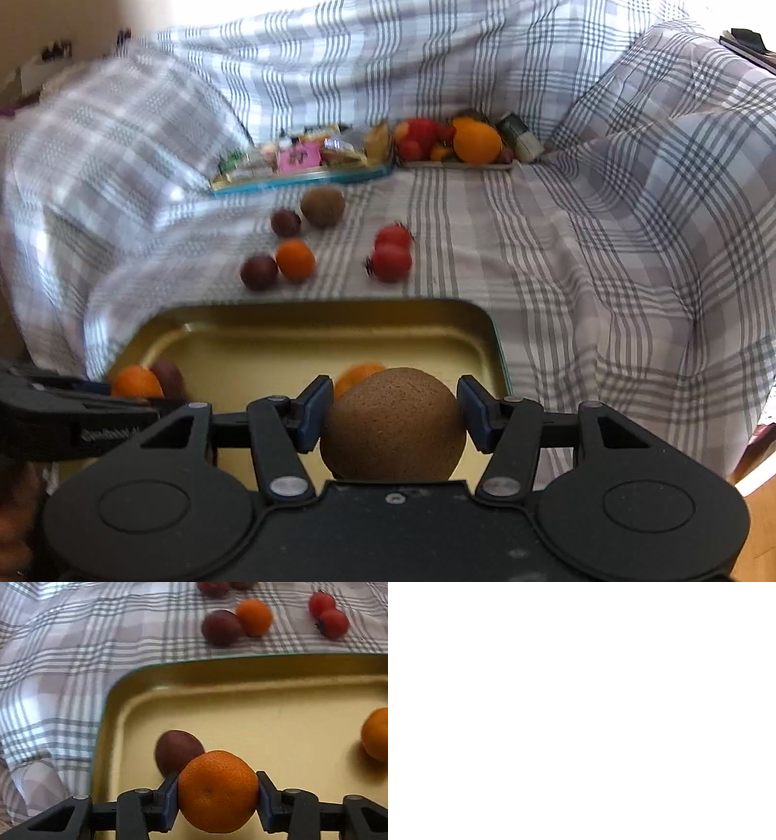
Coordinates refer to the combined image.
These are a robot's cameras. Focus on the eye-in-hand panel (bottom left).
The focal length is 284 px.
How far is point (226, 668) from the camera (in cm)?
24.9
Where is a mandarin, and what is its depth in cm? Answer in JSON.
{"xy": [218, 792], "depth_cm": 12.3}
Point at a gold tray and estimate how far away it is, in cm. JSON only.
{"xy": [293, 708], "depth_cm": 24.8}
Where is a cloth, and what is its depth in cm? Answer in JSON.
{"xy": [289, 626], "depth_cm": 30.2}
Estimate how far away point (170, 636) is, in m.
0.284
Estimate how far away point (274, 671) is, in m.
0.257
